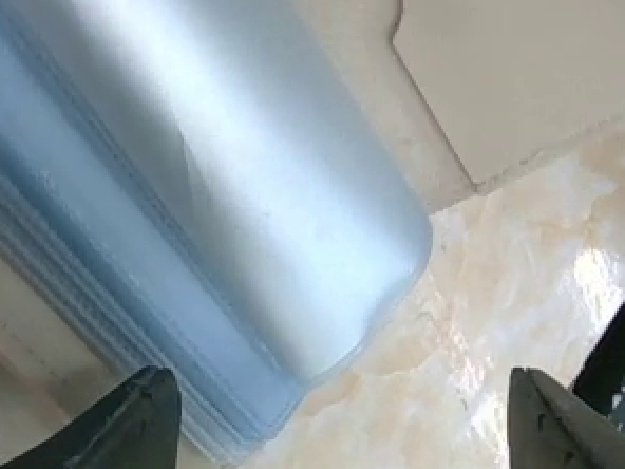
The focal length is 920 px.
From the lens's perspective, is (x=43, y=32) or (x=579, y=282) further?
(x=579, y=282)

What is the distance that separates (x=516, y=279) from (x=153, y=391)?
135mm

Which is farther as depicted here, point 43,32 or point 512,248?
point 512,248

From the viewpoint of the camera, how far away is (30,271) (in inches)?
5.82

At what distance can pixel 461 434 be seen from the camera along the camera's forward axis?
0.746 feet

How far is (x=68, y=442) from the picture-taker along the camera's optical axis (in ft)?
0.354

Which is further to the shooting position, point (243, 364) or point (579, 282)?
point (579, 282)

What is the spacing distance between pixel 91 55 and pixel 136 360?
51 mm

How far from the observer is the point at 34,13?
0.439 feet

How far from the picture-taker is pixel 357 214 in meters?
0.175

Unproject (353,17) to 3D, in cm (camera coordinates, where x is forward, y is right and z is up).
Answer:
(19.4, 0.9, 4.6)

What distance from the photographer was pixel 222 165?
0.155 meters

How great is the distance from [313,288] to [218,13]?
1.97 inches

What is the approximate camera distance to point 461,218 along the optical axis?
0.737 ft

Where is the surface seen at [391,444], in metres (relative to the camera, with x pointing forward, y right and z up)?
(0.210, 0.019, -0.049)

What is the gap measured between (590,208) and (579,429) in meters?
0.164

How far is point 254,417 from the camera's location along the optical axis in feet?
0.548
